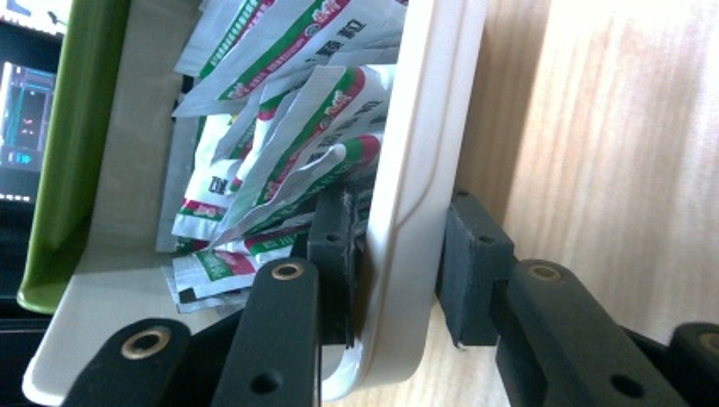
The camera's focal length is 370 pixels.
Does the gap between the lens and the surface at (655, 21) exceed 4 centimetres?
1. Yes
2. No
1. Yes

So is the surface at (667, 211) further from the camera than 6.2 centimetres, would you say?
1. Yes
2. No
1. Yes

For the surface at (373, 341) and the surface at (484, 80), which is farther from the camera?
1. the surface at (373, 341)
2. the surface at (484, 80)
2. the surface at (484, 80)

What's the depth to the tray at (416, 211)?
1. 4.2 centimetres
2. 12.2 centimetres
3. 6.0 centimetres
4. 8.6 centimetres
4. 8.6 centimetres

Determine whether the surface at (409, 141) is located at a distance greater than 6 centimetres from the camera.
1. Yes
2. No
1. Yes

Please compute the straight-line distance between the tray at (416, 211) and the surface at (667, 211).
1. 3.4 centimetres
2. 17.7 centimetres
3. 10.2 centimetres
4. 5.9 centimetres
4. 5.9 centimetres

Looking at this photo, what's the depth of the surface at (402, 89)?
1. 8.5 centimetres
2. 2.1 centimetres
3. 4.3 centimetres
1. 8.5 centimetres

